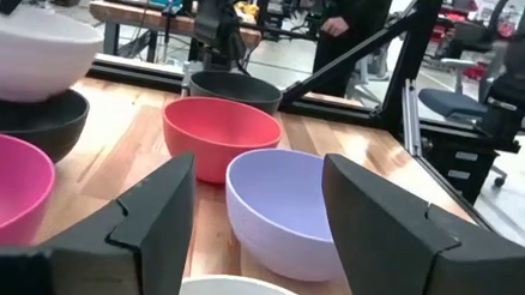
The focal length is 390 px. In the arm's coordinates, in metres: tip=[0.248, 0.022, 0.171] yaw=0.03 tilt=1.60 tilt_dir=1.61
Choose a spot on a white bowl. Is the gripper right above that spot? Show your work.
White bowl: at (12, 42)
Where the gripper would land: below the picture
Gap right in the picture: about -0.219 m
Gap up in the picture: about 0.277 m
Picture right, in the arm's axes = (cos(yaw), sin(yaw)) = (cos(0.03), sin(0.03)) = (1.000, 0.030)
Picture up, in the arm's axes = (-sin(yaw), cos(yaw)) = (-0.030, 1.000)
Move = gap right * picture right + gap up * picture up = -0.219 * (1.000, 0.030) + 0.277 * (-0.030, 1.000) = (-0.227, 0.270) m
New position = tip + move = (0.248, 0.022) + (-0.227, 0.270) = (0.021, 0.292) m
Distance to move = sqrt((-0.227)^2 + 0.270^2) = 0.353 m
Lined up (within 0.02 m)? 0.353 >= 0.02, so no
